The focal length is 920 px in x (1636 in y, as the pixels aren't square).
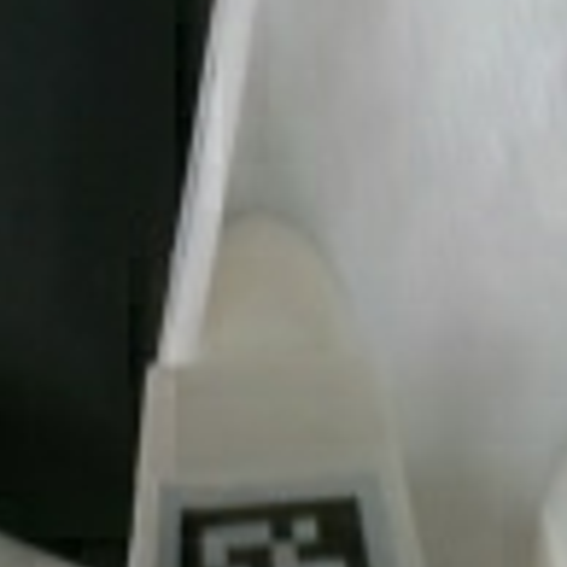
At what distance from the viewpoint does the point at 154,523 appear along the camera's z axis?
95 millimetres

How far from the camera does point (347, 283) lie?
0.151 meters

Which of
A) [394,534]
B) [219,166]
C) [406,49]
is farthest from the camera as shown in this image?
[406,49]

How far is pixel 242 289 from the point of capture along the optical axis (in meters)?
0.132

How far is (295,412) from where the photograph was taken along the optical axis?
0.357 feet

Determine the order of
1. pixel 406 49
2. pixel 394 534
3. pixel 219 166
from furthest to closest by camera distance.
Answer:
pixel 406 49 → pixel 219 166 → pixel 394 534

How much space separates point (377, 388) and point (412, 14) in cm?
4.4

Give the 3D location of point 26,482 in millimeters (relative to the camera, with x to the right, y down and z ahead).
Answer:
(-44, 19, 154)

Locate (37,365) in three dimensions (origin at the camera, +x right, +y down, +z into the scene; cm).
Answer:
(-4.0, 0.8, 15.0)

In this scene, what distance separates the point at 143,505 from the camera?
3.82 inches

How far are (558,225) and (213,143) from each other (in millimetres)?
63

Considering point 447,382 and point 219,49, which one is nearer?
point 219,49

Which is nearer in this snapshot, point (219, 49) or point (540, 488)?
point (219, 49)

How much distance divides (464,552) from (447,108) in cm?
4.5

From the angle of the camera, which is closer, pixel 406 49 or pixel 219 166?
pixel 219 166

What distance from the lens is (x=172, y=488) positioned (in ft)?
0.325

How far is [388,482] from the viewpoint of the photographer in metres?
0.101

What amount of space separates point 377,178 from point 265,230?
0.060ft

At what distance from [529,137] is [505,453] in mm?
31

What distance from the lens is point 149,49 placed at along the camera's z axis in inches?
5.57

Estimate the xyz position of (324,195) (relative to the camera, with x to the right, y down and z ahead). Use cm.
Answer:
(0.6, -0.8, 14.7)

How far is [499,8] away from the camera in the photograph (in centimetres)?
14.4

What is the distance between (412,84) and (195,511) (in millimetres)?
64
